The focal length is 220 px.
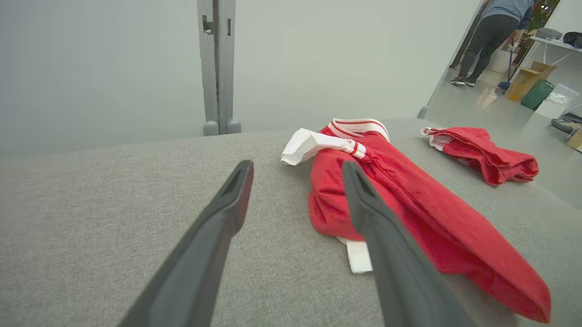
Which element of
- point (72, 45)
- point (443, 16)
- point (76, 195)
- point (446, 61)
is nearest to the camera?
point (76, 195)

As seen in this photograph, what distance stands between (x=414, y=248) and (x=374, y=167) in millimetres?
180

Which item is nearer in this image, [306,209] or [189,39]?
[306,209]

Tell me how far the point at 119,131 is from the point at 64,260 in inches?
18.29

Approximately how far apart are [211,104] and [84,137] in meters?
0.306

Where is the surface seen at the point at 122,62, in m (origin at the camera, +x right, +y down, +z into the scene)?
(-0.360, -0.199, 0.459)

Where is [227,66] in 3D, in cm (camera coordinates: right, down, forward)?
(-16.4, -23.0, 56.5)

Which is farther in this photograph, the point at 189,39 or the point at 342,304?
the point at 189,39

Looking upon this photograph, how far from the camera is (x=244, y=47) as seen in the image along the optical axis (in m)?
0.557

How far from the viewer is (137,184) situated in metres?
0.243

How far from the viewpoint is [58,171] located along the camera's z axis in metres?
0.242

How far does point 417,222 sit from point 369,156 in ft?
0.265

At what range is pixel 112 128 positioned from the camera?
0.523 m

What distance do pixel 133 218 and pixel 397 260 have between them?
0.234 metres

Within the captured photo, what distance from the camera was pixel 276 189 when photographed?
0.875 ft

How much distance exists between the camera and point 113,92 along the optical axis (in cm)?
48.2

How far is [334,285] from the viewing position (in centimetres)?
18.7

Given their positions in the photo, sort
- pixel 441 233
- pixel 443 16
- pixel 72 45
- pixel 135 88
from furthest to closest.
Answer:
pixel 443 16 > pixel 135 88 > pixel 72 45 > pixel 441 233

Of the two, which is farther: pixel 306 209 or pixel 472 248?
pixel 306 209

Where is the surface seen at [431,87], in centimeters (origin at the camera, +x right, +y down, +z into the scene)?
(64.6, -31.4, 100.4)

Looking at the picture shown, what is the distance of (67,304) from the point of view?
14.4cm

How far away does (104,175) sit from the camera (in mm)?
247

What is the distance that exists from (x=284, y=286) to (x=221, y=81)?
1.751 feet
